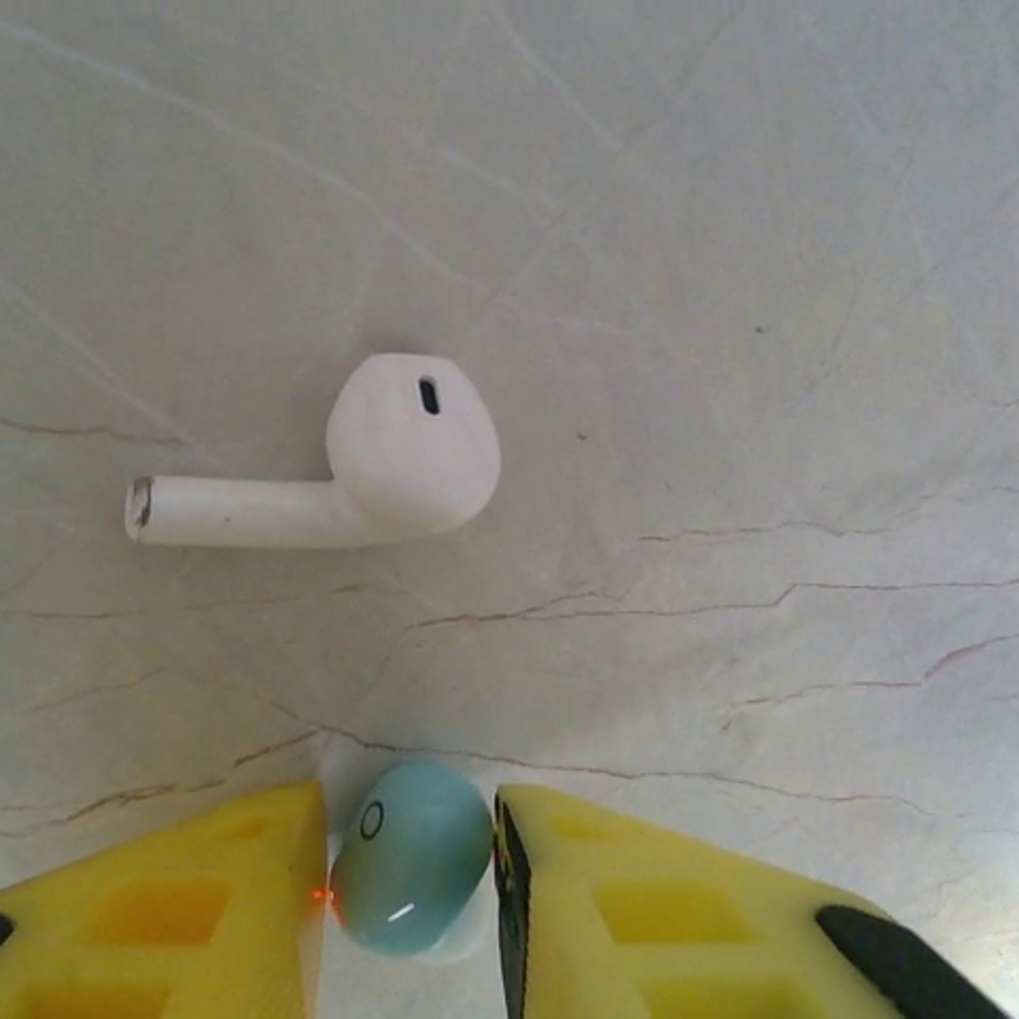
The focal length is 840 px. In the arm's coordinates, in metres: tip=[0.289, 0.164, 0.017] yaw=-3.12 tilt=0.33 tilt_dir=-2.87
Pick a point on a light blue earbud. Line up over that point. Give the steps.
Light blue earbud: at (415, 854)
Spot straight below the gripper: (410, 827)
Error right in the image ≈ -0.002 m
Error up in the image ≈ 0.002 m
Image right, in the arm's axes = (cos(yaw), sin(yaw)) = (cos(-3.12), sin(-3.12)) = (-1.000, -0.022)
Image up, in the arm's axes = (-sin(yaw), cos(yaw)) = (0.022, -1.000)
Move = error right · image right + error up · image up = -0.002 · (-1.000, -0.022) + 0.002 · (0.022, -1.000) = (0.002, -0.002) m
Goal = tip + move = (0.289, 0.164) + (0.002, -0.002) = (0.291, 0.162) m
Length of the move = √(0.002² + (-0.002)²) = 0.003 m
Already lined up (within 0.02 m)? 0.003 < 0.02, so yes
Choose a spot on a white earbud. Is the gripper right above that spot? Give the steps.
White earbud: at (415, 455)
Spot straight below the gripper: (410, 827)
Error right in the image ≈ -0.001 m
Error up in the image ≈ 0.044 m
Image right, in the arm's axes = (cos(yaw), sin(yaw)) = (cos(-3.12), sin(-3.12)) = (-1.000, -0.022)
Image up, in the arm's axes = (-sin(yaw), cos(yaw)) = (0.022, -1.000)
Move = error right · image right + error up · image up = -0.001 · (-1.000, -0.022) + 0.044 · (0.022, -1.000) = (0.002, -0.044) m
Goal = tip + move = (0.289, 0.164) + (0.002, -0.044) = (0.291, 0.120) m
Length of the move = √(0.002² + (-0.044)²) = 0.044 m
Lined up (within 0.02 m)? 0.044 ≥ 0.02, so no
